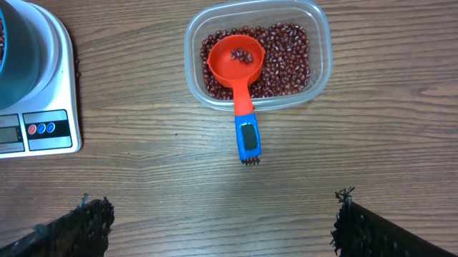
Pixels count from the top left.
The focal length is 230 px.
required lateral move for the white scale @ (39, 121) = left
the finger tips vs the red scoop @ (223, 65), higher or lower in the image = lower
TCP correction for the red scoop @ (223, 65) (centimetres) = 1 left, 2 up
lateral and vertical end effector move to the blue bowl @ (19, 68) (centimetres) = 24 left, 2 up
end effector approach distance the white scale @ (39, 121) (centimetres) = 23
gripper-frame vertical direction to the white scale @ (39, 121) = down
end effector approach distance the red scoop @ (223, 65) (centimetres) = 23
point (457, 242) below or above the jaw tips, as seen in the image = below
